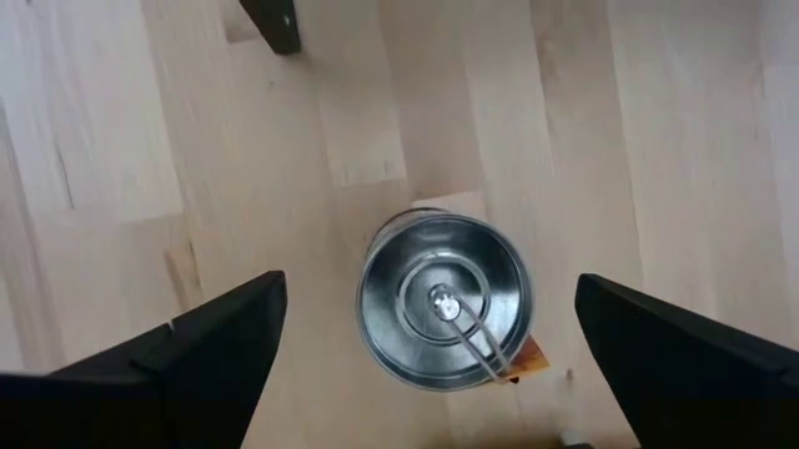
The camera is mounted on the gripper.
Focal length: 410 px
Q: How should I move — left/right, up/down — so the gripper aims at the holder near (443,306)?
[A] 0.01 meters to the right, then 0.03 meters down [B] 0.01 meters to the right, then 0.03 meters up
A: [A]
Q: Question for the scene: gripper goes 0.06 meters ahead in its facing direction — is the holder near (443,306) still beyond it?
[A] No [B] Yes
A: [A]
